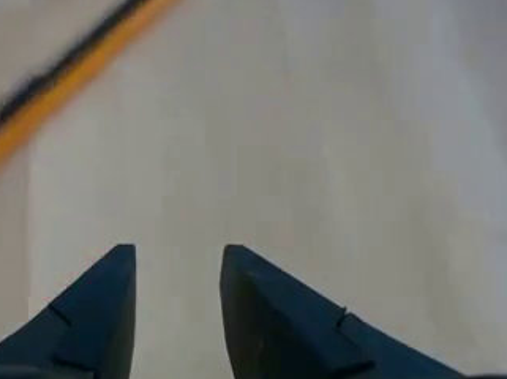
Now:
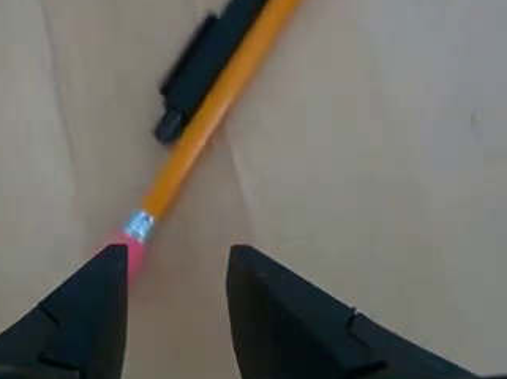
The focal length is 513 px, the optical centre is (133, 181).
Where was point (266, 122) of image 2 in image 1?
[54, 138]
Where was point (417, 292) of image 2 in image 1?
[117, 242]
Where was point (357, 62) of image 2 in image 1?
[113, 113]
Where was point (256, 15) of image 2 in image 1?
[62, 80]
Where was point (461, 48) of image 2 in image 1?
[172, 114]
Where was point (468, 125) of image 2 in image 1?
[166, 155]
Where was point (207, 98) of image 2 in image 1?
[22, 119]
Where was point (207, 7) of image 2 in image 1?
[38, 73]
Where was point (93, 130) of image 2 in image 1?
out of view
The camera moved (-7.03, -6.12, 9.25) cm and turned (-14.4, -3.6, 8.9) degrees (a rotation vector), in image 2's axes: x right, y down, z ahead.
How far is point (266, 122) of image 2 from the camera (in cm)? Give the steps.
Same point in image 1: (54, 138)
Lens distortion: small
Without the rotation = (54, 138) rotated by (14.4, 3.6, -8.9) degrees = (67, 15)
Shift in x = 67 - 266 = -199 px
Pixels from centre = 67 - 133 = -66 px
Depth = (focal length * move right - pixels from centre * move ahead) / shift = (513 * (-7.03) - (-66) * 9.25) / (-199) = (-3606.39 - (-610.5)) / (-199) = -2995.89 / (-199) = 15.1 cm
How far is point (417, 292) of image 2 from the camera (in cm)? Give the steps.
Same point in image 1: (117, 242)
Lens distortion: small
Without the rotation = (117, 242) rotated by (14.4, 3.6, -8.9) degrees = (149, 112)
Shift in x = 149 - 417 = -268 px
Pixels from centre = 149 - 133 = 16 px
Depth = (focal length * move right - pixels from centre * move ahead) / shift = (513 * (-7.03) - 16 * 9.25) / (-268) = (-3606.39 - 148) / (-268) = -3754.39 / (-268) = 14.0 cm
